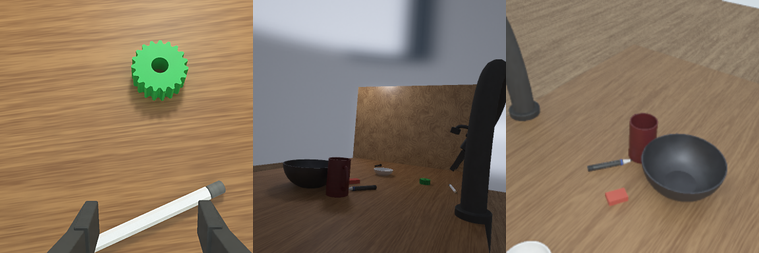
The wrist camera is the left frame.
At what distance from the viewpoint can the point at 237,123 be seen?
0.225 metres

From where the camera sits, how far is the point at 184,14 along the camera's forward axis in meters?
0.258

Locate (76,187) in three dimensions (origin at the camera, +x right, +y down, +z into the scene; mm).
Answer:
(-38, 47, 217)

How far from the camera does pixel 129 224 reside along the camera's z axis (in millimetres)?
198

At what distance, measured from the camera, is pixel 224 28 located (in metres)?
0.251

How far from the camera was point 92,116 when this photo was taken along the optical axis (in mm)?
233

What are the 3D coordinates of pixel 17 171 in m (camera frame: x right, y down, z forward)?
(-0.084, 0.035, 0.223)

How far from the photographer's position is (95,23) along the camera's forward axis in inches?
10.19

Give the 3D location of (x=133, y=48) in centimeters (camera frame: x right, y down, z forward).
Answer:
(0.7, -6.9, 24.9)

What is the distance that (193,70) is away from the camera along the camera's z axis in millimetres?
241

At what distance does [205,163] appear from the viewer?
0.712ft

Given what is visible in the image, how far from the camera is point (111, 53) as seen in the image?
0.249 meters
